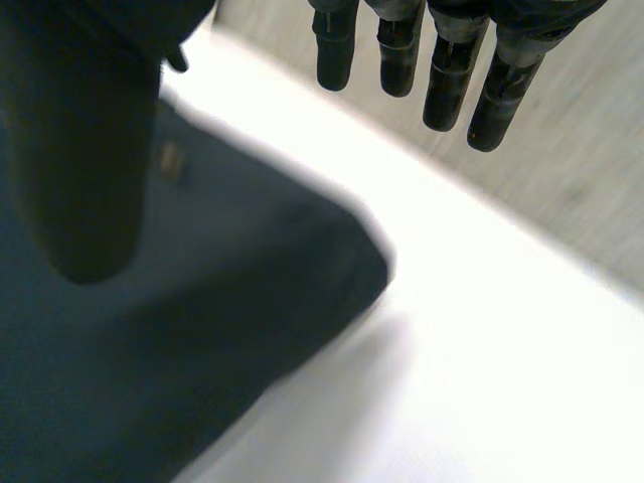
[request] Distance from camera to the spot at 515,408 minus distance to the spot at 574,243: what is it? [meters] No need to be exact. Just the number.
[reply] -0.30
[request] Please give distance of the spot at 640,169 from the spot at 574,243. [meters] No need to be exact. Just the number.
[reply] 0.12
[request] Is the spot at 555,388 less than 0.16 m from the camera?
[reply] nope
